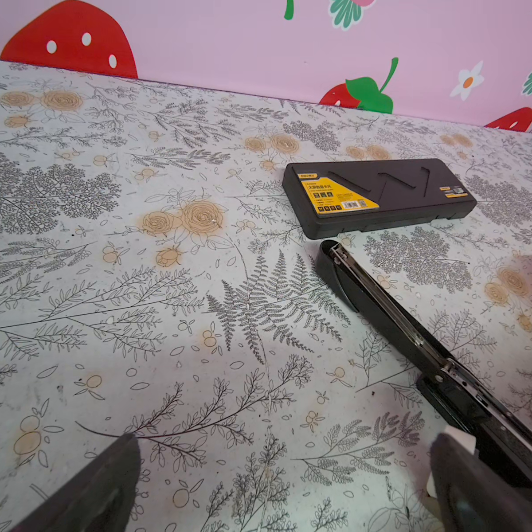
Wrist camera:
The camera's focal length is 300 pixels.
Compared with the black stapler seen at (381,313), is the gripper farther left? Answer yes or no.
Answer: yes
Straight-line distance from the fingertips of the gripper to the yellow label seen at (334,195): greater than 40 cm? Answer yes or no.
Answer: no
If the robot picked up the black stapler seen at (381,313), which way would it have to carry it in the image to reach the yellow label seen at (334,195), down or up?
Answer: up
